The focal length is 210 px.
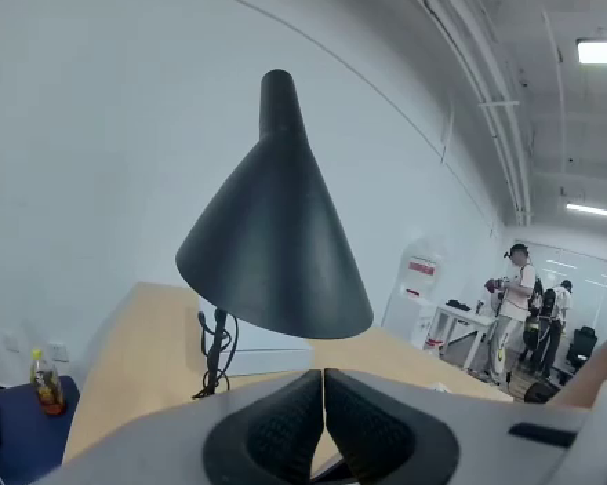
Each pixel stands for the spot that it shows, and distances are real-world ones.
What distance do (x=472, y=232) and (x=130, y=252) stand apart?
335.9 cm

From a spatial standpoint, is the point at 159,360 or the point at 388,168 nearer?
the point at 159,360

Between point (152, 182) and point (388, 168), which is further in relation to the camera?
point (388, 168)

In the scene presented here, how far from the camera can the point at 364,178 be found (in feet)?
4.04

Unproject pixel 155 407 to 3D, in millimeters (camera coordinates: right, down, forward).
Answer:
(-247, 259, 239)

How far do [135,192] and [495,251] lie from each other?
203.40 inches

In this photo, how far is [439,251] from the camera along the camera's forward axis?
4.524ft

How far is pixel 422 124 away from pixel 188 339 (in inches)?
80.11

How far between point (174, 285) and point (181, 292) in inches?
3.03

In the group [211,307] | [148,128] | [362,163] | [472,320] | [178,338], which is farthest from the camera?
[472,320]

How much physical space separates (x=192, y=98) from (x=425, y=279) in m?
1.75

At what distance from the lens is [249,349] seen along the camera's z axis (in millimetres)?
387

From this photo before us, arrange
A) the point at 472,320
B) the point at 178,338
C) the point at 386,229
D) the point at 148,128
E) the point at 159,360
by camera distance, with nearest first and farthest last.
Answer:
the point at 159,360 < the point at 178,338 < the point at 148,128 < the point at 386,229 < the point at 472,320

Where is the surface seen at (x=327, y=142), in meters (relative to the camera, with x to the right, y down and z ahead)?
(0.124, -0.541, 1.071)

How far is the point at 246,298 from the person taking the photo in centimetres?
9.7

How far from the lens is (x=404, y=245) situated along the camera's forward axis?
1.53m

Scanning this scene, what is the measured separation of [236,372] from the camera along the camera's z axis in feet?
1.23

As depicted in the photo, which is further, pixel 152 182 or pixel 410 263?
pixel 410 263

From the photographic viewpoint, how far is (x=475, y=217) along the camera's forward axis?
7.567 ft

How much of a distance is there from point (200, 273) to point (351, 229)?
1.19 metres

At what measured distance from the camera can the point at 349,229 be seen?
1.23m

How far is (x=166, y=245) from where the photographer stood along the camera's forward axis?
0.77 meters

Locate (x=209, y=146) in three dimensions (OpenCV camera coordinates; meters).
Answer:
(-0.391, -0.400, 0.799)
